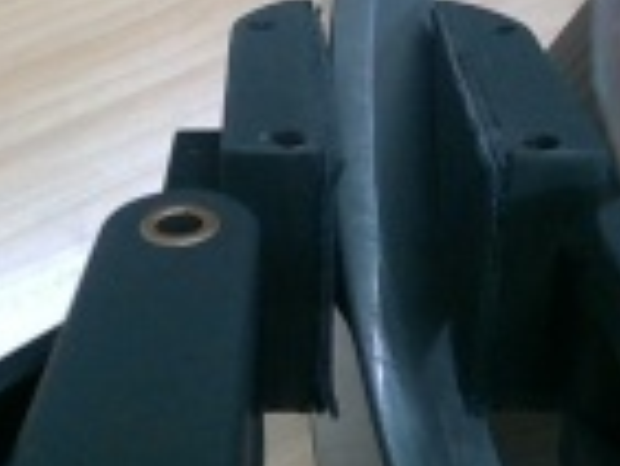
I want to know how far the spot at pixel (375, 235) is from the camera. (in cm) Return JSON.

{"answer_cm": 9}

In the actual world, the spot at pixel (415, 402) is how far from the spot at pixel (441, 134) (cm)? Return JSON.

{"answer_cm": 3}

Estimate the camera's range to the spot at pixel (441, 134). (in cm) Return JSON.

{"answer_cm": 10}

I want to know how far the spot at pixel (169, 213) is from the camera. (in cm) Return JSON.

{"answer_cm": 8}

